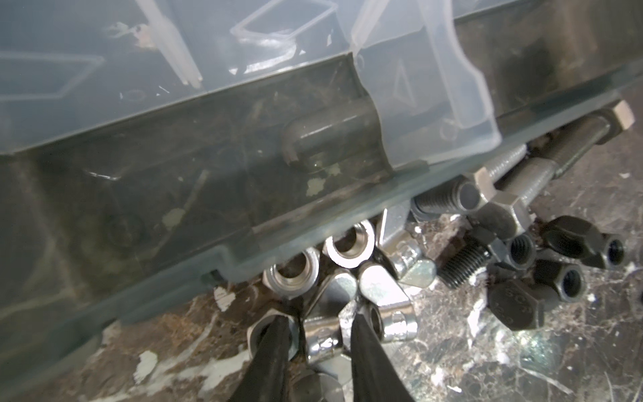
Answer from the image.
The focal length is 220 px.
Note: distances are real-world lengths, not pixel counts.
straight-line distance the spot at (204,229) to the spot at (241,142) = 4 centimetres.
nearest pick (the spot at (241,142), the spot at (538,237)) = The spot at (241,142).
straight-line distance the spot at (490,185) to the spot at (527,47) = 10 centimetres.
